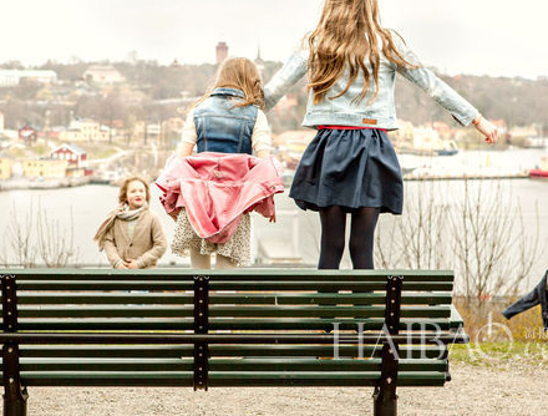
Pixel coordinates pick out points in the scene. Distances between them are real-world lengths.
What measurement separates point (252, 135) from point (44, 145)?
128 ft

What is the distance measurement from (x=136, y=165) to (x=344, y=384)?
31111mm

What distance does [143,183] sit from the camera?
21.1 feet

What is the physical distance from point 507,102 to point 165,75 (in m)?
15.7

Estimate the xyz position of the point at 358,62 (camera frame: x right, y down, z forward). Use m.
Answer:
(0.31, -0.54, 3.62)

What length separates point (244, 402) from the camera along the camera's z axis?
15.8ft

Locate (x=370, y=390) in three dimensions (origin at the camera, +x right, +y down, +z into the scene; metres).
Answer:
(0.52, 0.98, 5.21)

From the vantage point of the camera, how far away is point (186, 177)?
160 inches

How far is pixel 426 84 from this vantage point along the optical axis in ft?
12.2

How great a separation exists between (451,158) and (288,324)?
1459 centimetres

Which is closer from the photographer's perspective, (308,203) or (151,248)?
(308,203)

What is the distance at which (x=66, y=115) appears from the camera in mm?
37861

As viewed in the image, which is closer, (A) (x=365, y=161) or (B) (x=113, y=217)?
(A) (x=365, y=161)

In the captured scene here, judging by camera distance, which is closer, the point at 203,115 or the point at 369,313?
the point at 369,313

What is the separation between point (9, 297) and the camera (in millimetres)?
2997

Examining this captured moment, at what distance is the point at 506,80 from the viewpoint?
31.3 metres

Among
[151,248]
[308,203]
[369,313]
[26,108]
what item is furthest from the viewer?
[26,108]

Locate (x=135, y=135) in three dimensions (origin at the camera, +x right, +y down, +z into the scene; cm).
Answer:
(-512, -269, 3570)

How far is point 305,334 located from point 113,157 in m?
34.8

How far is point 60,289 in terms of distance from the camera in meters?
2.96

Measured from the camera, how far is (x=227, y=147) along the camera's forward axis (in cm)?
413

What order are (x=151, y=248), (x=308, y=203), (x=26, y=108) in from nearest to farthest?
(x=308, y=203) < (x=151, y=248) < (x=26, y=108)

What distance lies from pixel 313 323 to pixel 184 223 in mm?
1281
